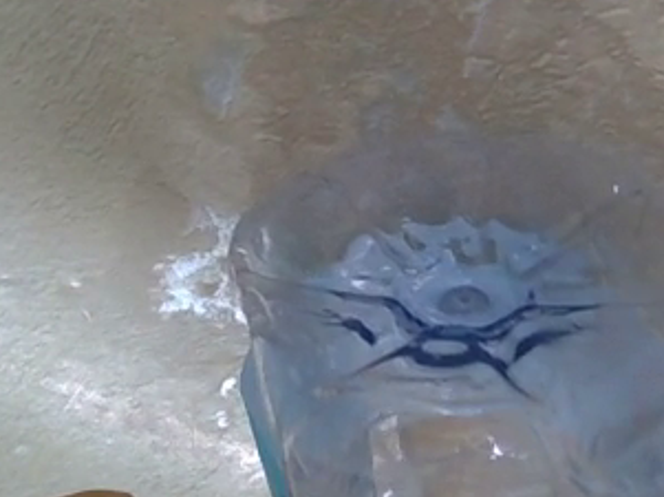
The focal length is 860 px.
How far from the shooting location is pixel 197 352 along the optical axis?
141mm

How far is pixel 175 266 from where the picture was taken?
0.135 m

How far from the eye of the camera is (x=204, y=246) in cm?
13.4

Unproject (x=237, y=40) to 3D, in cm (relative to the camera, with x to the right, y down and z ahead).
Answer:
(-1.3, -2.9, 12.2)

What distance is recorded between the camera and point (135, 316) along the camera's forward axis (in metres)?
0.137

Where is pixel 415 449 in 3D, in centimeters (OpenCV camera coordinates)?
(0.9, 2.0, 8.6)

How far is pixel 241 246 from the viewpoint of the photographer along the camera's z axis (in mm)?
135

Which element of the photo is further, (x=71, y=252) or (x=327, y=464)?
(x=71, y=252)

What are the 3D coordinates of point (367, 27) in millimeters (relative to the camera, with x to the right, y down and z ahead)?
(5, -32, 123)

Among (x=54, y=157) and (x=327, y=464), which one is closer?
(x=327, y=464)

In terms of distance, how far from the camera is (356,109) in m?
0.128

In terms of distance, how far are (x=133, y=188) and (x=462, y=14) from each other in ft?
0.178

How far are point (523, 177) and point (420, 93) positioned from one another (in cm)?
2.3

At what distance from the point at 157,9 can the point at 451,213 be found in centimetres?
5.4

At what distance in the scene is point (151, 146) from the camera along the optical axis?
126mm

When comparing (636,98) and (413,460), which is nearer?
(413,460)

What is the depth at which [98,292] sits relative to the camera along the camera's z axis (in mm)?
134

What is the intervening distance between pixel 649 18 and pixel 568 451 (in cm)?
7.6

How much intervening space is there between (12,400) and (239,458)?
3.7cm

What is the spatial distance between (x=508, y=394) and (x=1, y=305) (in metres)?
0.080

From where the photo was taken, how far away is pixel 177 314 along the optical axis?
0.453 feet
